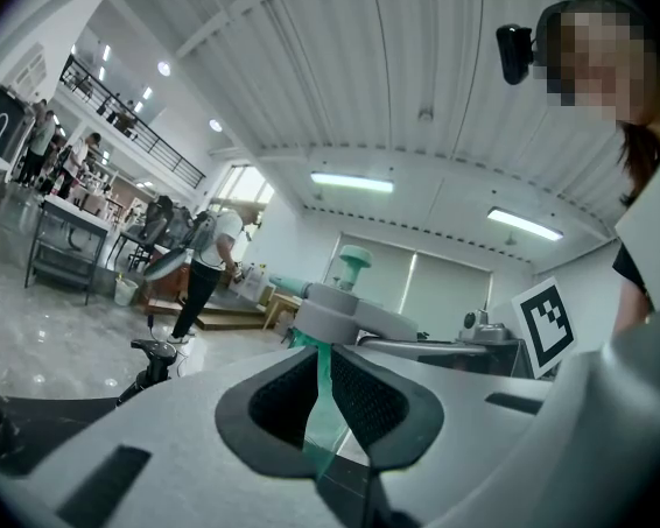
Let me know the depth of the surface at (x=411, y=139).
Approximately 1.61 meters
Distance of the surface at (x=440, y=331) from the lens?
Approximately 3.09 meters
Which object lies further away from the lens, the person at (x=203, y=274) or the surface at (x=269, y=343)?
The surface at (x=269, y=343)
